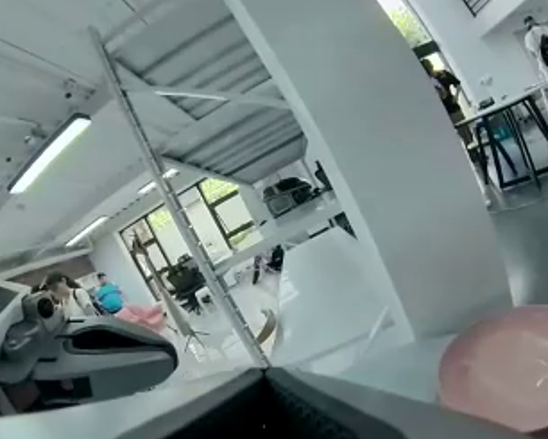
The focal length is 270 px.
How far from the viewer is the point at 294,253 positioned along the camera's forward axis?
250.6 centimetres

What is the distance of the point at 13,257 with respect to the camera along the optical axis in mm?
3825

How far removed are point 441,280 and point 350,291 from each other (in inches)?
29.17

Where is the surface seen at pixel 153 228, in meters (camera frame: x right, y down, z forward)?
(-2.310, 0.162, 4.890)

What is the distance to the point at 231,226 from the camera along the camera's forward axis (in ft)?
15.95

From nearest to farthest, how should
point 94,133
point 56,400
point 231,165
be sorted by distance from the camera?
point 56,400 < point 231,165 < point 94,133

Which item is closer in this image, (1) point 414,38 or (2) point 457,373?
(2) point 457,373

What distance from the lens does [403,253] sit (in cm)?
50.7

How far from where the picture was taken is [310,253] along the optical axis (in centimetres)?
221.6

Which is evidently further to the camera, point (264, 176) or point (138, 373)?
point (264, 176)

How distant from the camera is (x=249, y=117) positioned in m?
0.98

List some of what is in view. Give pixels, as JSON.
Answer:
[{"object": "bowl", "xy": [522, 368]}]

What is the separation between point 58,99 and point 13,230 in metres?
2.89

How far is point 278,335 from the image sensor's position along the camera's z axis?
1136mm

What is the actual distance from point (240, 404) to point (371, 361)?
56.6 centimetres

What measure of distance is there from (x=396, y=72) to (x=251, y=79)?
1195mm

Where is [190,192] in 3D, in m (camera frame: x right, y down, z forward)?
(-1.521, -0.499, 4.806)

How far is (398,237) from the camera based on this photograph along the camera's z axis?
19.86 inches
